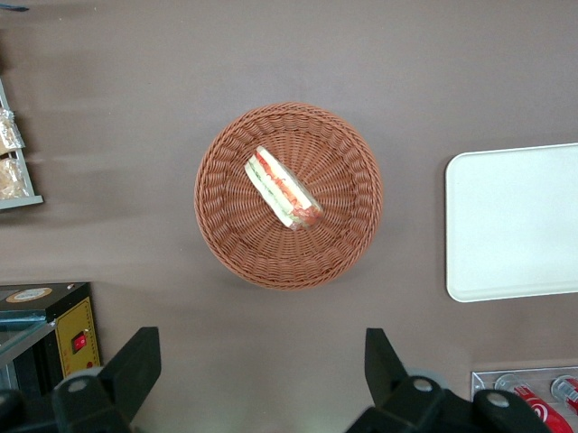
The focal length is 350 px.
Operator: Distance, the surface at (128, 259) to the surface at (219, 409)?
Robot: 33.7 centimetres.
Operator: From the camera's viewpoint, is the surface at (269, 388) closer in than the surface at (56, 351)?
Robot: No.
Operator: Not the pixel distance, the real one: how far is the wicker basket at (226, 244) from the surface at (214, 237)? It may not be in the frame, in which case answer "missing".
Robot: 2.5 centimetres.
